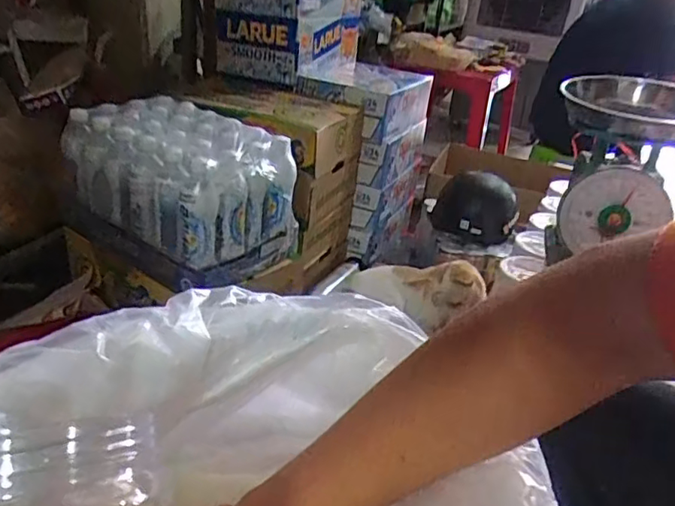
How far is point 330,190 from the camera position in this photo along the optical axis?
132.3cm

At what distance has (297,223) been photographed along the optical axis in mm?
1113

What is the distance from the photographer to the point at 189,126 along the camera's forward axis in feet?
3.51

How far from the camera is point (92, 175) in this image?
1035 millimetres

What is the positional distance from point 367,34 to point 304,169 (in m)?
1.85

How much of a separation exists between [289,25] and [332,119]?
0.956 feet

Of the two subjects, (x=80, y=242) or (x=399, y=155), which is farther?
(x=399, y=155)

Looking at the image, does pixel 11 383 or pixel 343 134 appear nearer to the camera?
pixel 11 383

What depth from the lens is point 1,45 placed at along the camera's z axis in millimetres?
1276

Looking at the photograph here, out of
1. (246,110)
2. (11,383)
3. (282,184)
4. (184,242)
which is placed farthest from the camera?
(246,110)

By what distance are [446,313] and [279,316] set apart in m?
0.86

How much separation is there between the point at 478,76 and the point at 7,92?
1.96 m

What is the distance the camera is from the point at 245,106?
1.25 m

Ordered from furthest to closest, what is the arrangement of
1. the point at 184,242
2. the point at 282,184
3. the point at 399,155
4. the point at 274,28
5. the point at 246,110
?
the point at 399,155 → the point at 274,28 → the point at 246,110 → the point at 282,184 → the point at 184,242

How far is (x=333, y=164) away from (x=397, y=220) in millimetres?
439

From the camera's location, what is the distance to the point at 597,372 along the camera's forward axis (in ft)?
0.92

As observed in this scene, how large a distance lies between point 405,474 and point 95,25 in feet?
4.78

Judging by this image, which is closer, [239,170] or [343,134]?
[239,170]

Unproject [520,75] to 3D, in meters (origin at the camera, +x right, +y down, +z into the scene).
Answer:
(0.860, -0.835, 2.725)

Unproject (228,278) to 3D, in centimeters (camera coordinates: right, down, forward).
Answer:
(-18.6, 4.4, 98.8)

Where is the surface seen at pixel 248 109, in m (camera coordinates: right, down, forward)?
(-0.190, -0.308, 1.239)

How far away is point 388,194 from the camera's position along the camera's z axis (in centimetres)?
157.0

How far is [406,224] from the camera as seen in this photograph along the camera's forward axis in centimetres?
173.5
